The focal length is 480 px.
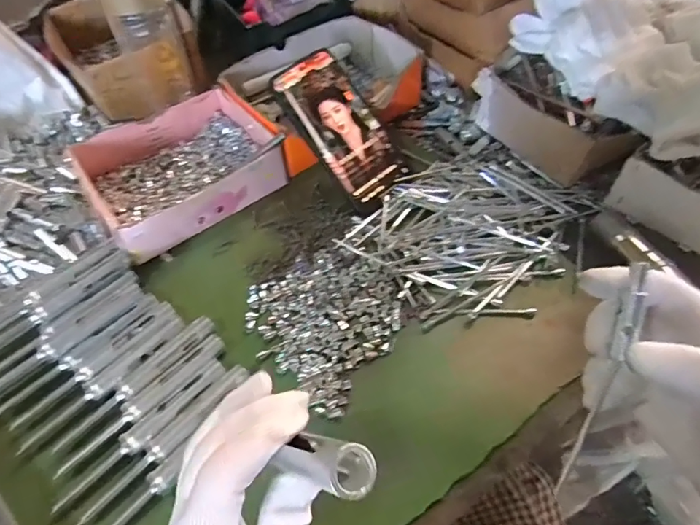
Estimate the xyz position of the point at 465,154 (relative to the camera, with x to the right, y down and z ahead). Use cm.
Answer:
(12.2, -11.5, 51.6)

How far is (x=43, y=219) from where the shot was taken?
45.6 cm

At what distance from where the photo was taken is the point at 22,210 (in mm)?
456

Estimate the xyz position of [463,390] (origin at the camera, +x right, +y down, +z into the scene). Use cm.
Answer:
(8.6, 9.9, 37.4)

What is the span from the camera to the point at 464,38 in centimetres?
52.8

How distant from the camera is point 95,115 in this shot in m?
0.557

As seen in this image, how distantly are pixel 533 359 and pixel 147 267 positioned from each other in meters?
0.352

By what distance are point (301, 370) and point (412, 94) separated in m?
0.339

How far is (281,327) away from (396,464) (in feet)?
0.463

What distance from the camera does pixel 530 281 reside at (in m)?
0.426

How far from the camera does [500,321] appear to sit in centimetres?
40.1

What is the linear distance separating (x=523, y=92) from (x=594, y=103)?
2.50 inches

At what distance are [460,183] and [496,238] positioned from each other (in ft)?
0.221

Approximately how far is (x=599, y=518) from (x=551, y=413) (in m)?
0.566

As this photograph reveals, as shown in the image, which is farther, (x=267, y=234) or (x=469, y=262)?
(x=267, y=234)

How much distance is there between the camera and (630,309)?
25.3cm

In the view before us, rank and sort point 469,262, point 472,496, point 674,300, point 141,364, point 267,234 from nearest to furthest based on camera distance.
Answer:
point 674,300, point 472,496, point 141,364, point 469,262, point 267,234

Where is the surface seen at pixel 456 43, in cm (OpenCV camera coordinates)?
(11.8, -24.3, 53.9)

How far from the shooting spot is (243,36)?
2.182 feet

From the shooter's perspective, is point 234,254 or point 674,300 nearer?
point 674,300

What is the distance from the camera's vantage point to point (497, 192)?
46.3 centimetres

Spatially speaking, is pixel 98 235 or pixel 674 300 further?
pixel 98 235

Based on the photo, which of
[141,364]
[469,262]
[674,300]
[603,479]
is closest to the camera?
[674,300]
